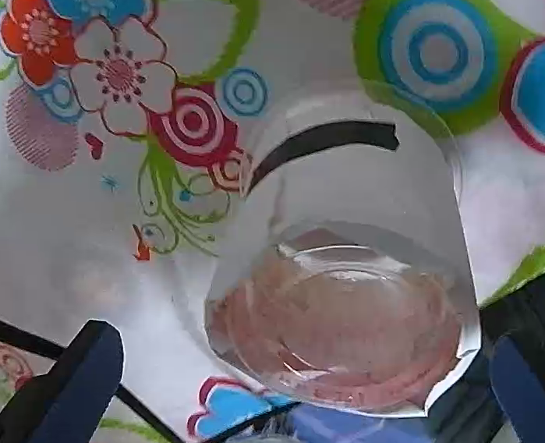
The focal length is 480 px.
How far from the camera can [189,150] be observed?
0.543 feet

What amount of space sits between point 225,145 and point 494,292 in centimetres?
11.7

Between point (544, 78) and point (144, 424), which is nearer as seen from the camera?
point (544, 78)

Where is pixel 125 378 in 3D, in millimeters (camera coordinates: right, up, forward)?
(-77, -82, 232)

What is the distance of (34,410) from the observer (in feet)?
0.26

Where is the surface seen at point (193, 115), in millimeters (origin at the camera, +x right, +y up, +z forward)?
(-27, 36, 159)

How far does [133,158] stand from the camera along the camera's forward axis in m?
0.17

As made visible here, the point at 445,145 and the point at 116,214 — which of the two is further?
the point at 116,214

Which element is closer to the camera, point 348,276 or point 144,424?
point 348,276

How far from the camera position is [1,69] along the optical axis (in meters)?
0.16

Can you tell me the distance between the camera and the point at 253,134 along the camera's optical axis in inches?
6.23

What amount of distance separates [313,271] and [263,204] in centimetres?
2.1

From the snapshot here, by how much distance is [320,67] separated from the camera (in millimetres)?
144

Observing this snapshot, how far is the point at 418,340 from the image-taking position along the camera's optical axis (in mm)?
95

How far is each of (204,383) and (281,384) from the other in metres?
0.12

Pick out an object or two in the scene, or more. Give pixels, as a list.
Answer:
- clear plastic cup [345, 250]

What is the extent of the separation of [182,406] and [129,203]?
11.6 cm

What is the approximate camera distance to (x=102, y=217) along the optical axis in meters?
0.19
